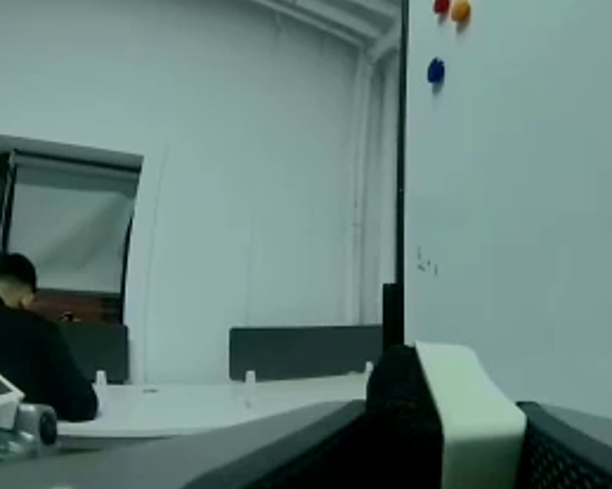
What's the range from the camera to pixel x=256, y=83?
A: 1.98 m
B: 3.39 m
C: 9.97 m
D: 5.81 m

A

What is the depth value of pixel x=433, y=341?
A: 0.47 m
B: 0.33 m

B

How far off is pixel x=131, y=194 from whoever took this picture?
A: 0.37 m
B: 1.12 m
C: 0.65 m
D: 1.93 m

D

